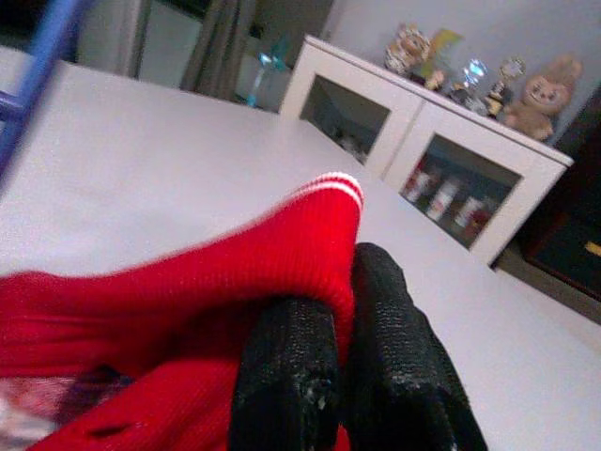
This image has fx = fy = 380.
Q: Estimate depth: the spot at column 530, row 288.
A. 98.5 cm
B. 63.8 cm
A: A
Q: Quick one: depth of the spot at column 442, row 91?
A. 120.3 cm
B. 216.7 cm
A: A
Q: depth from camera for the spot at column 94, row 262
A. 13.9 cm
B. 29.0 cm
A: B
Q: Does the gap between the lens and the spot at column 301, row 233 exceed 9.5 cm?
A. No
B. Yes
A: A
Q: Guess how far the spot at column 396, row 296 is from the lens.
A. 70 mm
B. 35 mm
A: A
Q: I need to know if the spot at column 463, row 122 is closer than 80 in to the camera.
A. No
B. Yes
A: B
